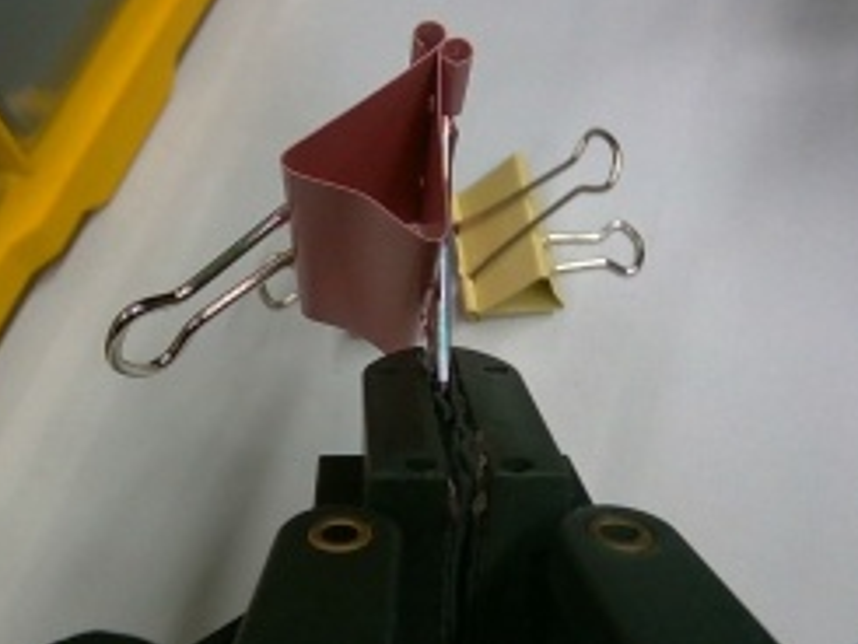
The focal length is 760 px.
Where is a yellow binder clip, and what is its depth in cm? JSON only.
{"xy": [509, 271], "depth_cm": 20.7}
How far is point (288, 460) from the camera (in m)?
0.204
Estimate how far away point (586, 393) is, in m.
0.208
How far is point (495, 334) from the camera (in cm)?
21.7
